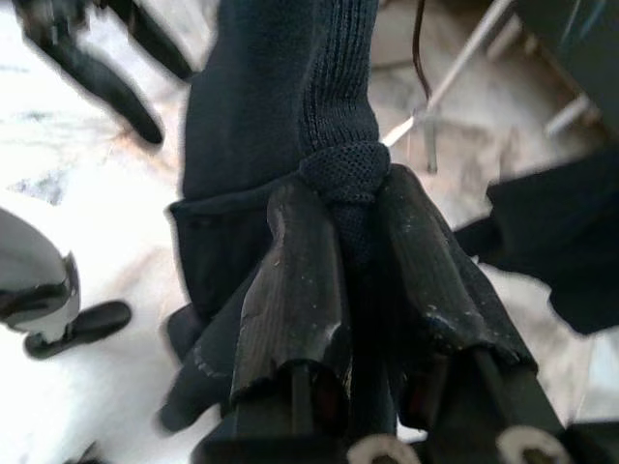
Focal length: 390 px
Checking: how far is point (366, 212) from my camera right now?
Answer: About 8.0cm.
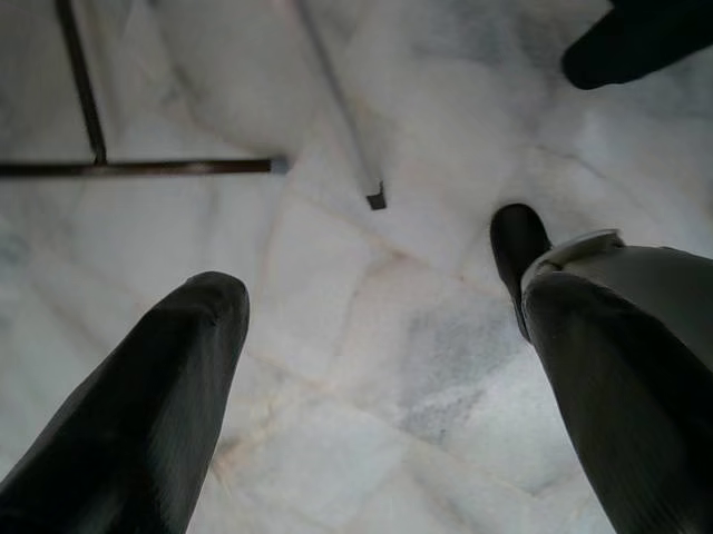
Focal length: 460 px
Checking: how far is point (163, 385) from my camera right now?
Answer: About 6.1cm.
